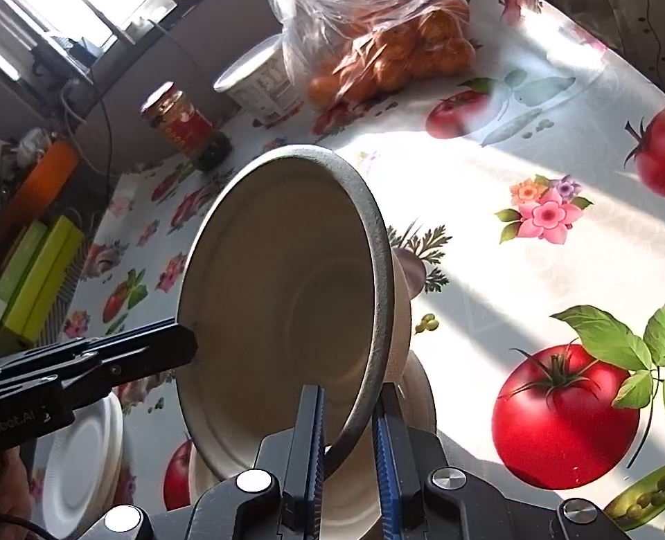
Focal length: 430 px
What's the camera depth reading for pixel (492, 160), in inches? Leave out the unit.
Answer: 10.8
Which of pixel (283, 255) and pixel (615, 487) is at the greater distance from the camera?
Answer: pixel (283, 255)
Between pixel (621, 295) and pixel (356, 19), which is at greater depth?
Answer: pixel (356, 19)
Would you say pixel (286, 114) sits under 10 inches away from the camera? Return a boolean.
Answer: False
In this picture, how far from the camera is pixel (282, 318), in inches? Leave out the unit.
Answer: 7.8
Give an estimate of the distance between pixel (492, 160) and pixel (356, 19). Report lengths in inches. Leave out the unit.
Answer: 9.6
